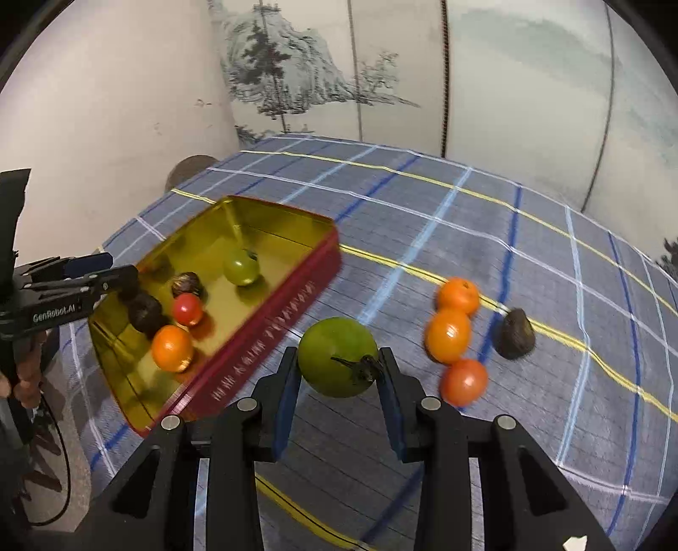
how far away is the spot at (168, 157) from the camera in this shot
The spot at (168, 157) sits about 123.7 cm away.
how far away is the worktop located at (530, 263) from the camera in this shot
The worktop located at (530, 263) sits about 23.6 cm away.
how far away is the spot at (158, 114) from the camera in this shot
The spot at (158, 114) sits about 103.4 cm away.
